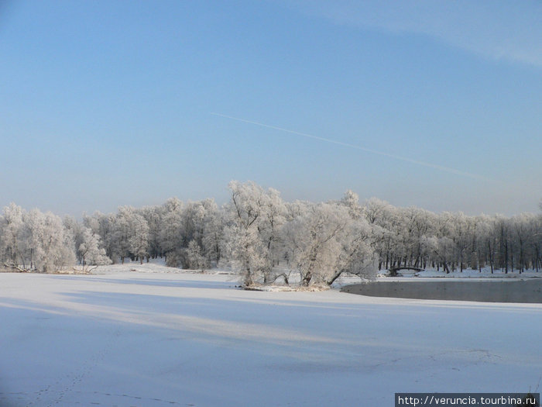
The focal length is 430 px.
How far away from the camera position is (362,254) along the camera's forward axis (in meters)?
41.1

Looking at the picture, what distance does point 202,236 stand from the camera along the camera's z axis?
7825 centimetres

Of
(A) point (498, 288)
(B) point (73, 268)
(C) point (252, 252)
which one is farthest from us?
(B) point (73, 268)

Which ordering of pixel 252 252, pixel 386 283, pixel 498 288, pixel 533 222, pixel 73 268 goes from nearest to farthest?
pixel 252 252
pixel 498 288
pixel 386 283
pixel 73 268
pixel 533 222

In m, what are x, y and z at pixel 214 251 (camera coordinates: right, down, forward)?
(-9.57, 8.18, 72.69)

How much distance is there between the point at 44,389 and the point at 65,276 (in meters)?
45.8

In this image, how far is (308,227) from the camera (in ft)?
123

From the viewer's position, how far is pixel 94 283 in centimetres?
3684

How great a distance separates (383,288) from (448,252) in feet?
117

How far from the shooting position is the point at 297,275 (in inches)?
1688

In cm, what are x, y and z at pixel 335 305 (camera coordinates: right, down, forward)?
(334, 523, 2200)

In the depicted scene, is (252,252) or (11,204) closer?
(252,252)

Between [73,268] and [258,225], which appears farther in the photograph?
[73,268]

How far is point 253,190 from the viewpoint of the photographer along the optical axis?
124 feet

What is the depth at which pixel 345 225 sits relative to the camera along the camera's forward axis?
3859 cm

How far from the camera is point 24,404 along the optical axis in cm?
726

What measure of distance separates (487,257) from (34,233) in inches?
2968

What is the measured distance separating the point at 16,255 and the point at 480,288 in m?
65.7

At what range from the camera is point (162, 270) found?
66812mm

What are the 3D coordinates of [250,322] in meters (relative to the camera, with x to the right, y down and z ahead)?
(-0.75, 4.33, 15.60)

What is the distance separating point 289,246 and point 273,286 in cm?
407

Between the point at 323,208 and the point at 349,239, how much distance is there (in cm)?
399

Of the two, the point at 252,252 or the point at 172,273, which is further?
the point at 172,273
